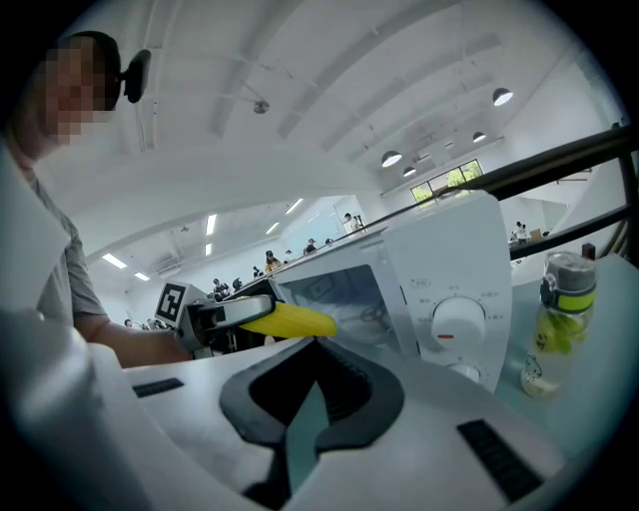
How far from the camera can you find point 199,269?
5.157 m

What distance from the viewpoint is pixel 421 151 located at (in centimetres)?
407.0

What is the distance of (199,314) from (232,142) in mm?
3222

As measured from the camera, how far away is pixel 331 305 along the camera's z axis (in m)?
0.476

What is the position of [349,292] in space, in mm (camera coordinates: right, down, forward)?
(110, 117, 525)

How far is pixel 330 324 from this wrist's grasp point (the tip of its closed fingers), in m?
0.100

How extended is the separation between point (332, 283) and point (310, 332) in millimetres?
345

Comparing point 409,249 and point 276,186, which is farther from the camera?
point 276,186

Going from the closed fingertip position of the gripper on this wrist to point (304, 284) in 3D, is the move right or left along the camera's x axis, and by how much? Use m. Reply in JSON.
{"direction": "left", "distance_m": 0.038}

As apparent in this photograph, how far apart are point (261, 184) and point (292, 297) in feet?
8.441

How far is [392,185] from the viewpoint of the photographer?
578.6cm

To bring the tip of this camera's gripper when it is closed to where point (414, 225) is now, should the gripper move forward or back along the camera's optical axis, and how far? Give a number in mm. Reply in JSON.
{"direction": "back", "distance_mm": 19}

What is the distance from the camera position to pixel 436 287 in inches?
3.54

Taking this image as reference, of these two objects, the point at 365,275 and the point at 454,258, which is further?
the point at 365,275

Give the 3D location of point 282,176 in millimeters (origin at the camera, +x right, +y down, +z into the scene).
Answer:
(-719, -1634, 2673)

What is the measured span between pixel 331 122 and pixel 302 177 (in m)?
1.635

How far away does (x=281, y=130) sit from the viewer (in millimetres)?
2643

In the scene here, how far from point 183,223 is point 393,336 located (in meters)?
2.456

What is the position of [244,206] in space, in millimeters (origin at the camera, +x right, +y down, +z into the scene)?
(-1159, -837, 2127)

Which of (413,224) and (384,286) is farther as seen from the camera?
(384,286)

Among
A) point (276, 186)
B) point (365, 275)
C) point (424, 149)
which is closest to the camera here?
point (365, 275)

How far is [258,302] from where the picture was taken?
0.178 meters

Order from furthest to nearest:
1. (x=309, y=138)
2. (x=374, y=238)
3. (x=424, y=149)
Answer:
(x=424, y=149) > (x=309, y=138) > (x=374, y=238)

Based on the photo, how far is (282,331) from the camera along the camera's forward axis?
18.6 cm

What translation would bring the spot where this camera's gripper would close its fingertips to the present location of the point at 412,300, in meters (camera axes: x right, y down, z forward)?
(0.082, -0.020, 0.001)

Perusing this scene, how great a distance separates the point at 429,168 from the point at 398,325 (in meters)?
6.878

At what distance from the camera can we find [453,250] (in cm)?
7.5
